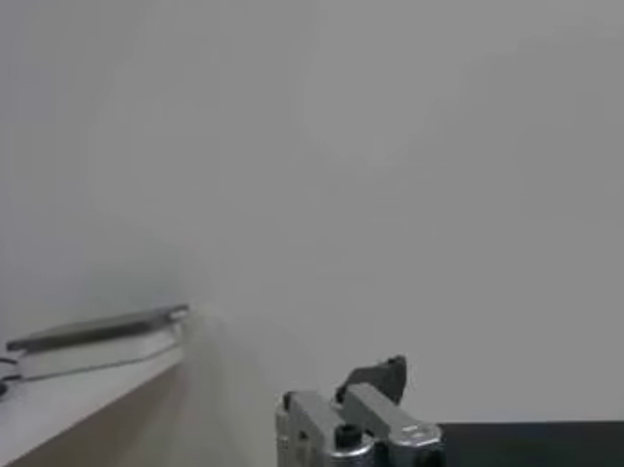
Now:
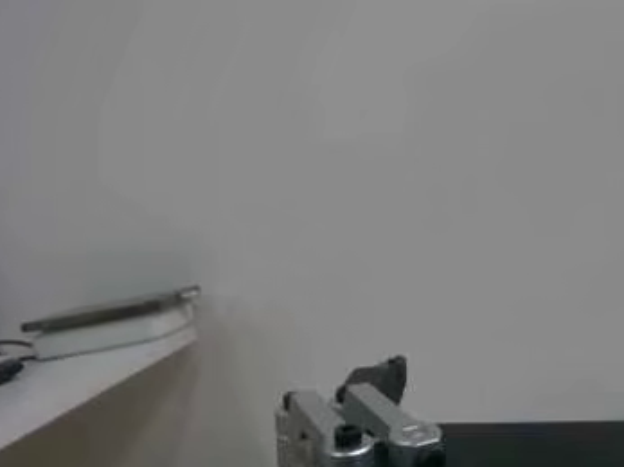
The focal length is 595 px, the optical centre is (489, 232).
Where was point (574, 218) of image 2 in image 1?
[566, 240]
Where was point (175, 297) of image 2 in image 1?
[164, 317]
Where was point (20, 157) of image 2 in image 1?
[9, 172]
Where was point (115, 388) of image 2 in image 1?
[103, 406]
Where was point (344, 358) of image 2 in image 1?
[334, 378]
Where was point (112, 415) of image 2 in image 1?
[99, 433]
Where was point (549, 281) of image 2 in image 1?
[541, 302]
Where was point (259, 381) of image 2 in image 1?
[249, 400]
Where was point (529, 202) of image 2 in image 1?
[522, 223]
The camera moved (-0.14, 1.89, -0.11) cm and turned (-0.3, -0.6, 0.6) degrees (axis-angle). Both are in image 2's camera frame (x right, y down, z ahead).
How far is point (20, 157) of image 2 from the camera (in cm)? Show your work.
Match in image 1: (9, 172)
Lens distortion: too large to triangulate
Depth ≈ 65.7 cm
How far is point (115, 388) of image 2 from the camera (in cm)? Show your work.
Match in image 1: (103, 406)
Lens distortion: small
Corrected for the turn = (103, 406) rotated by (0.3, 0.6, -0.6) degrees = (114, 405)
Disparity in y = 405 − 388 = 17 px
Pixels from centre = 405 − 232 = 173 px
Depth = (focal length × move down − pixels from centre × move ahead) ÷ disparity = (595 × 1.89 − 173 × (-0.11)) ÷ 17 = (1124.55 − (-19.03)) ÷ 17 = 1143.58 ÷ 17 = 67.3 cm
